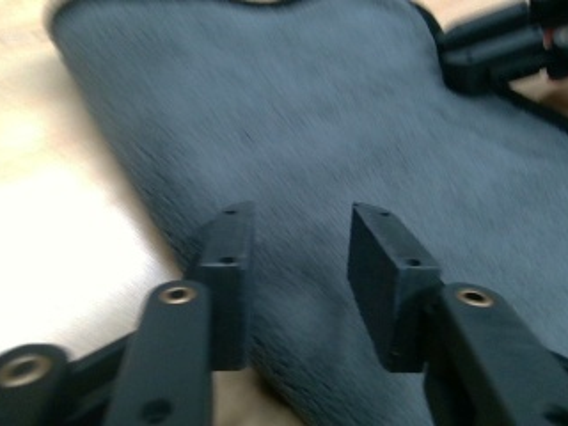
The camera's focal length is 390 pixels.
Query: which of the point at (135,43) and the cloth @ (334,114) does the camera see from farther away
Result: cloth @ (334,114)
Query: Find the distance between the point at (249,178) and the camera. In centimeters, please. Number only.
Result: 11.4
Query: dist the cloth @ (334,114) to the point at (433,270) (centimeters)? Number only.
Result: 9.5
Query: Which is nearest the camera out of the point at (544,93) and the point at (437,318)?
Result: point at (437,318)
Query: Along the viewing direction, how far away is the point at (433,270) (centimeters)? Number only.
Result: 7.3
Query: Estimate the camera's range to the point at (77,236). In centimeters, please. Number only.
Result: 11.2
Query: Please estimate how far the point at (418,208) lies from the point at (249,178). In centimeters, please. Number only.
Result: 6.1
Query: Measure how far the point at (437,318) and the point at (77,236) are from each other. In centimeters, please. Number only.
Result: 9.9
